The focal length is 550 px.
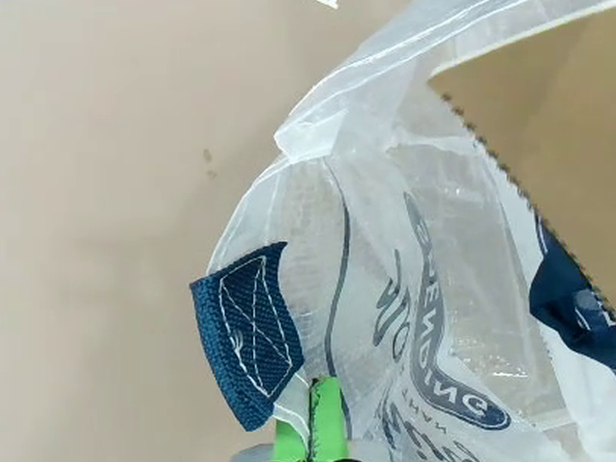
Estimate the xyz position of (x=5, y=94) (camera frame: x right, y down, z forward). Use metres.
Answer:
(-0.231, -0.106, 0.369)

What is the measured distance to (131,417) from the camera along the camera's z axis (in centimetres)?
35.8

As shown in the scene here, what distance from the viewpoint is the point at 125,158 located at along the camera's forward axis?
373 mm

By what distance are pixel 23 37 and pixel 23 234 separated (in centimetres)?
15.4

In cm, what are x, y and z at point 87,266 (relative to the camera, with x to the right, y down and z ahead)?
(-15.5, 2.3, 36.5)

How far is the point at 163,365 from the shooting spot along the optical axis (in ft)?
1.191

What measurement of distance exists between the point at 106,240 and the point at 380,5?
0.265m

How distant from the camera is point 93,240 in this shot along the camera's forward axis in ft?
1.202

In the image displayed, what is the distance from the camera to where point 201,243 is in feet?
1.220

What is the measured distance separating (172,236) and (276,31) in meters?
0.166

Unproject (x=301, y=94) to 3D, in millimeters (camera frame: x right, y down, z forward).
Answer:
(-5, -97, 386)

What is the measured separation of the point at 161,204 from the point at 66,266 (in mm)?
82

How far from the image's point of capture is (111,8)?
381mm

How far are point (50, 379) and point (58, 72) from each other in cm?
22.4

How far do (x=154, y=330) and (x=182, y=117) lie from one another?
149 millimetres

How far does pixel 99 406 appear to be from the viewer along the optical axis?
357 millimetres

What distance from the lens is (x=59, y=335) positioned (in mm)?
359

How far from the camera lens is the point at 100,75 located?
1.234 ft
